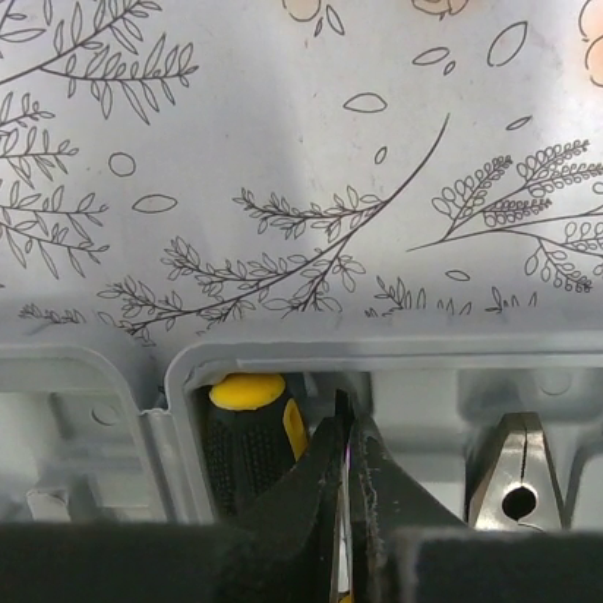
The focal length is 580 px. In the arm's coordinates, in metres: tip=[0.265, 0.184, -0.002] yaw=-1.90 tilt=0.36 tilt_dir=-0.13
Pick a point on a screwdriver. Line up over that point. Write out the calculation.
Screwdriver: pixel (255, 432)
Spot straight below the gripper: (350, 410)
Error right in the picture ≈ -0.023 m
Error up in the picture ≈ 0.002 m
Picture right, in the arm's axes = (cos(yaw), sin(yaw)) = (cos(-1.90), sin(-1.90)) = (-0.323, -0.946)
Picture up, in the arm's axes = (-sin(yaw), cos(yaw)) = (0.946, -0.323)
Move = error right × picture right + error up × picture up = -0.023 × (-0.323, -0.946) + 0.002 × (0.946, -0.323) = (0.009, 0.021) m
Goal = tip + move = (0.265, 0.184) + (0.009, 0.021) = (0.274, 0.205) m
Length of the move = √(0.009² + 0.021²) = 0.023 m
Already lined up (within 0.02 m)? 0.023 ≥ 0.02, so no
